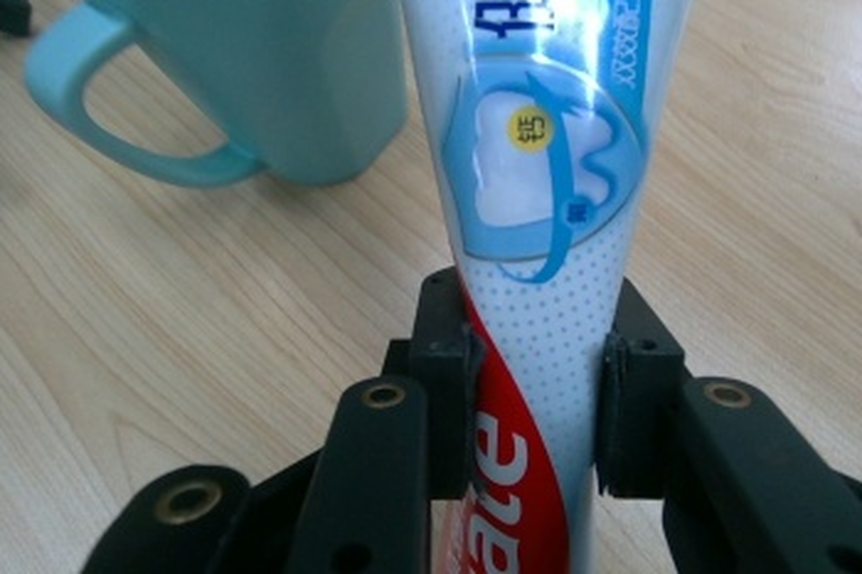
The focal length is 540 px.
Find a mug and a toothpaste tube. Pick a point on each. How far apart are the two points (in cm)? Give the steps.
Mug: pixel (277, 50), depth ≈ 14.5 cm
Toothpaste tube: pixel (545, 55), depth ≈ 6.7 cm
Gap across the image ≈ 7.1 cm
Depth gap = 14.5 - 6.7 = 7.8 cm
Straight-line distance = sqrt(gap across the image^2 + depth gap^2) = sqrt(7.1^2 + 7.8^2) = 10.5 cm
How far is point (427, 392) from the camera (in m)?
0.07
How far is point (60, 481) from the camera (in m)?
0.18
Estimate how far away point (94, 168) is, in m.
0.23
